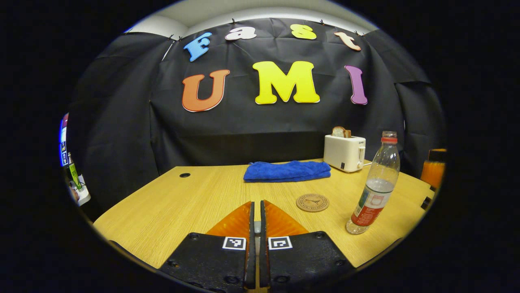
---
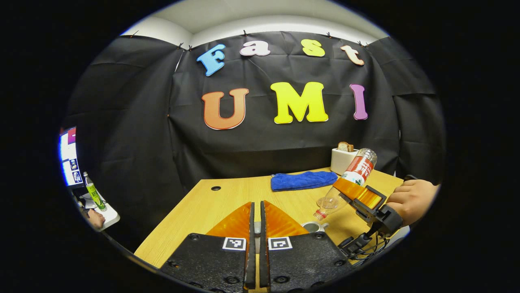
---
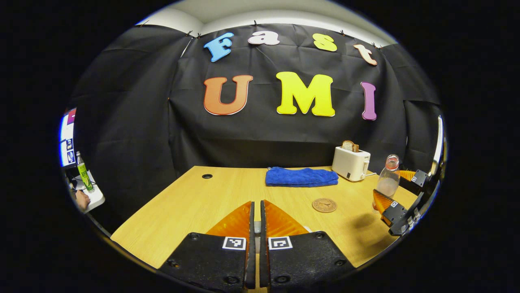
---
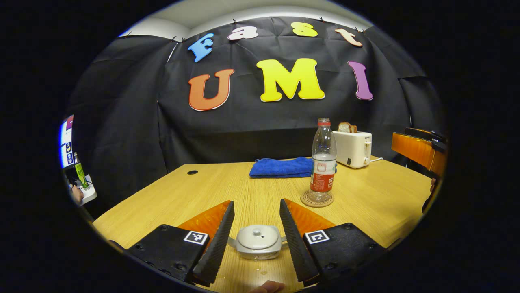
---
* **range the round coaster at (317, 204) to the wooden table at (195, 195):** 13.4 in
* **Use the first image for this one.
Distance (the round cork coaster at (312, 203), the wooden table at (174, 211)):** 14.1 in
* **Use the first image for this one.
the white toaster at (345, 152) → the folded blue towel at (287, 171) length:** 9.9 in
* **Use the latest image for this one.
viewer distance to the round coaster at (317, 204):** 10.0 in
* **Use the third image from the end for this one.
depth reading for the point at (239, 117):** 29.4 in
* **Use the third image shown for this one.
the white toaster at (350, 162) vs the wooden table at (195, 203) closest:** The wooden table
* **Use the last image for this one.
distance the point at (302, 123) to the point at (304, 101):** 4.9 in
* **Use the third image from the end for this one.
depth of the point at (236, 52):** 28.3 in
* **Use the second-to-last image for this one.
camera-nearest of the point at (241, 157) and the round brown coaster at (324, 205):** The round brown coaster at (324, 205)
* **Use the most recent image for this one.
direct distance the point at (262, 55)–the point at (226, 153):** 27.2 in
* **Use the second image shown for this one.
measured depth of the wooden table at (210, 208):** 16.7 in
